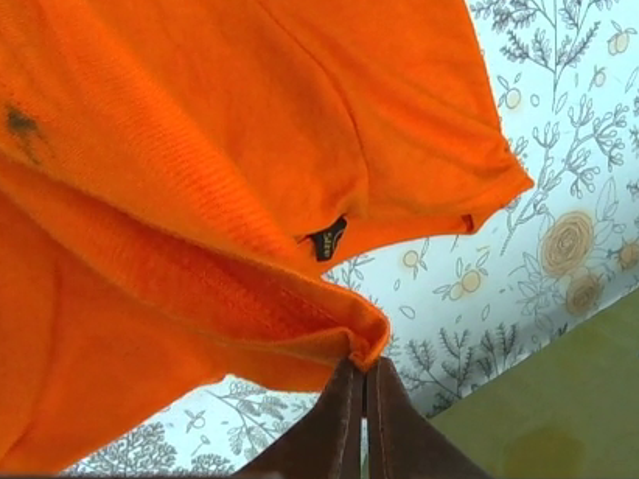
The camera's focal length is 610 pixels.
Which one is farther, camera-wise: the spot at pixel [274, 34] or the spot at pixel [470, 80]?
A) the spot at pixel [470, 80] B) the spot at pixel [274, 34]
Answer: A)
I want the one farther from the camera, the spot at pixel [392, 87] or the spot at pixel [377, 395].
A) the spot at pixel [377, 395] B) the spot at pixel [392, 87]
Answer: B)
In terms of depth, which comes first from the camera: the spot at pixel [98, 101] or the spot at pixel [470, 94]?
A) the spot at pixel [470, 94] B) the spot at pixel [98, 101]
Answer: B)
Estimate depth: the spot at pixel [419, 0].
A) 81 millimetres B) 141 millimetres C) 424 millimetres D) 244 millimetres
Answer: D)
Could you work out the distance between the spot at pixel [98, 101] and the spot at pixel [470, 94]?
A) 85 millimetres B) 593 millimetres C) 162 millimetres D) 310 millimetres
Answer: C)
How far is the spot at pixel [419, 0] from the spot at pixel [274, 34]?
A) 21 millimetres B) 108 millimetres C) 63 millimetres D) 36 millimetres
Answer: C)
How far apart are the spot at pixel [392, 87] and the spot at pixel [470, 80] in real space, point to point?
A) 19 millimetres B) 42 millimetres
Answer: B)
